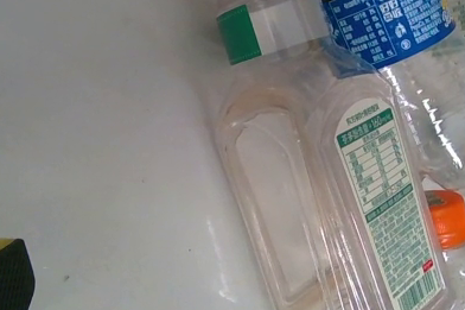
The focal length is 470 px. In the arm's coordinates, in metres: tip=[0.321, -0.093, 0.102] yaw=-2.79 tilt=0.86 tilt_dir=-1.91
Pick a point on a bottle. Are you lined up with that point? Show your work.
Bottle: at (319, 159)
Where the gripper would land if lowered straight down: (116, 223)
Offset right in the image ≈ 0.046 m
Offset up in the image ≈ 0.020 m
Image right, in the arm's axes = (cos(yaw), sin(yaw)) = (cos(-2.79), sin(-2.79)) = (-0.939, -0.344)
Image up, in the arm's axes = (-sin(yaw), cos(yaw)) = (0.344, -0.939)
Move = offset right × image right + offset up × image up = 0.046 × (-0.939, -0.344) + 0.020 × (0.344, -0.939) = (-0.036, -0.035) m
New position = tip + move = (0.321, -0.093) + (-0.036, -0.035) = (0.285, -0.128) m
Length of the move = √((-0.036)² + (-0.035)²) = 0.050 m
Lined up (within 0.02 m)? 0.050 ≥ 0.02, so no
